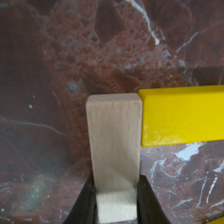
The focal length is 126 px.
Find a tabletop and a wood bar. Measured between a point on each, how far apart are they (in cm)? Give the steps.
Tabletop: pixel (16, 77), depth ≈ 6.7 cm
Wood bar: pixel (114, 139), depth ≈ 6.9 cm
Gap across the image ≈ 6.1 cm
Depth gap = 6.9 - 6.7 = 0.2 cm
Total distance = √(gap across the image² + depth gap²) = √(6.1² + 0.2²) = 6.1 cm
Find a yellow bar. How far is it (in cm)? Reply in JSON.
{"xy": [210, 114], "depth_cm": 7.0}
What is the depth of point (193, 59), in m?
0.074
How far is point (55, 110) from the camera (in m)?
0.075
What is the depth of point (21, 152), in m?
0.083
